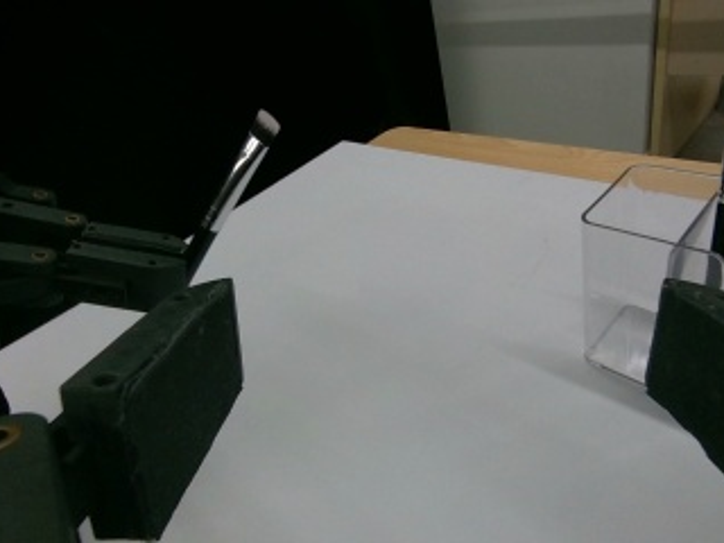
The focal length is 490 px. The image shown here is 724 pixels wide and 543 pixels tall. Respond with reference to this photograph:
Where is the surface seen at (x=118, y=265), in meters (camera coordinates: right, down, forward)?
(-0.088, -0.002, 0.187)

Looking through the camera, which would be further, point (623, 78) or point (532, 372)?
point (623, 78)

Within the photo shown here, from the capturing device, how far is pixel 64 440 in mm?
64

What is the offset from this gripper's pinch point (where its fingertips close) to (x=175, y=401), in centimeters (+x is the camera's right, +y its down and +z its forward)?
(-4.5, 1.3, -3.8)

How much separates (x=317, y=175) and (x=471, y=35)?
1.24 m

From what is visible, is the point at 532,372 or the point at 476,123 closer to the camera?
the point at 532,372

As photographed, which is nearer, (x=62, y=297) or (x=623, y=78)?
(x=62, y=297)

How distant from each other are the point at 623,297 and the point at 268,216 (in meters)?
0.40

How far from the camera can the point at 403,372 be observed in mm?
318

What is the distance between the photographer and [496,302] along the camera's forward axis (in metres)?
0.34

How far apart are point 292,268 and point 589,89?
1.32 m

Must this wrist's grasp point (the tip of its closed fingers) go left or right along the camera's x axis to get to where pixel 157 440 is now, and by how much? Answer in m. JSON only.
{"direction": "left", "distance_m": 0.045}

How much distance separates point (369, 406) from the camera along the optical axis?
0.995 feet

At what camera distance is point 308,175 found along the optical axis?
611 millimetres

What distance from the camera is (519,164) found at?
53.1 centimetres

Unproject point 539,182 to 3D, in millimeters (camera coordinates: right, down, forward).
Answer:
(169, -85, 454)

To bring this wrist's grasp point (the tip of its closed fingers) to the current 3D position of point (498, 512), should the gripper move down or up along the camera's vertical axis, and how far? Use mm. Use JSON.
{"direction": "down", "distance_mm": 109}

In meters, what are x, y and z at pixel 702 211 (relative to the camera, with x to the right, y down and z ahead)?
(0.156, -0.027, 0.212)

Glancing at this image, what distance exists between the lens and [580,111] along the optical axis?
1.47m

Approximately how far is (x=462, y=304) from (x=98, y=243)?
236 millimetres

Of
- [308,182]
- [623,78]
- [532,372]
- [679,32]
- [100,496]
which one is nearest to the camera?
[100,496]

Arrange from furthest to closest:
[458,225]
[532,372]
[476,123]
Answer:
1. [476,123]
2. [458,225]
3. [532,372]

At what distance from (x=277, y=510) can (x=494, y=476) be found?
117 millimetres

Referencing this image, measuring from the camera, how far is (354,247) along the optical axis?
45.3 cm

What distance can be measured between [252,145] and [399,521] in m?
0.19

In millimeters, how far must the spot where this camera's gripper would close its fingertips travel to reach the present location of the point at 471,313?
239

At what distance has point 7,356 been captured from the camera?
462mm
